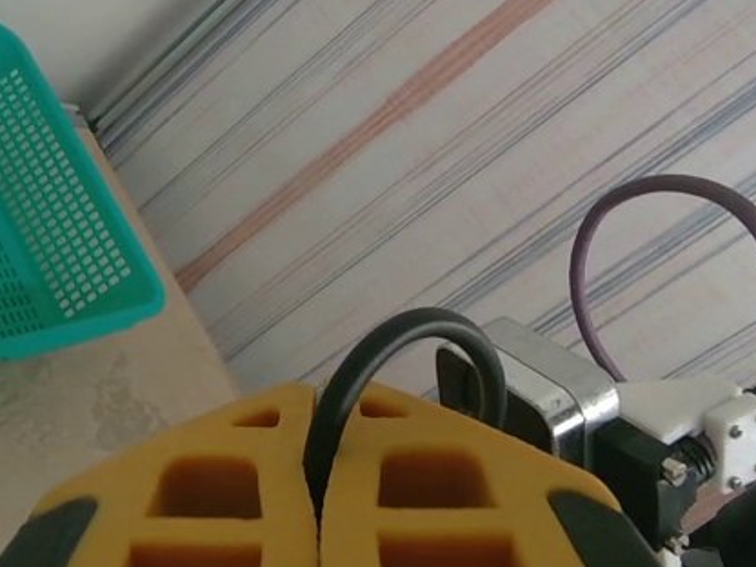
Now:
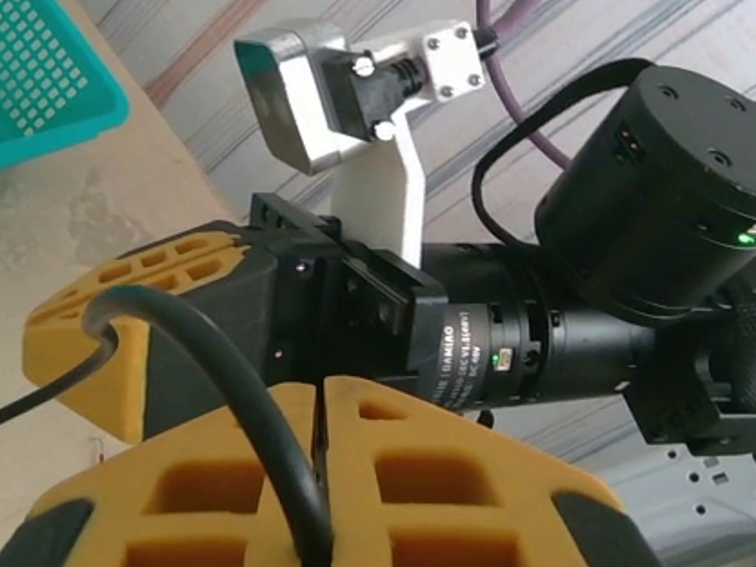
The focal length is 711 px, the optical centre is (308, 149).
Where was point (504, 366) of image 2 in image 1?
moved
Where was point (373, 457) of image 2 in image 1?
on the gripper
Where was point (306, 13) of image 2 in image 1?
[332, 218]
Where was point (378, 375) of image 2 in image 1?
moved
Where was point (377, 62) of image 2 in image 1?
moved
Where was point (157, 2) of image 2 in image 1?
[196, 195]
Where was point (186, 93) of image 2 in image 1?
[213, 283]
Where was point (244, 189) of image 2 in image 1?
[259, 381]
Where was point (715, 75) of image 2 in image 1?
[714, 309]
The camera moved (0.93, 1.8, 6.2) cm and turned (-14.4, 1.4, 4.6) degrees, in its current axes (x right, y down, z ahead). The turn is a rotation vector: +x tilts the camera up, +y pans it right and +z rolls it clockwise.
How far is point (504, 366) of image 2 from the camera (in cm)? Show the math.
Same point in image 1: it moved, so can't triangulate
Depth by eye: about 21.8 cm
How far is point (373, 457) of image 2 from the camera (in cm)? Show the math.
Same point in image 1: it moves with the camera, so can't triangulate
Depth by eye: about 7.0 cm
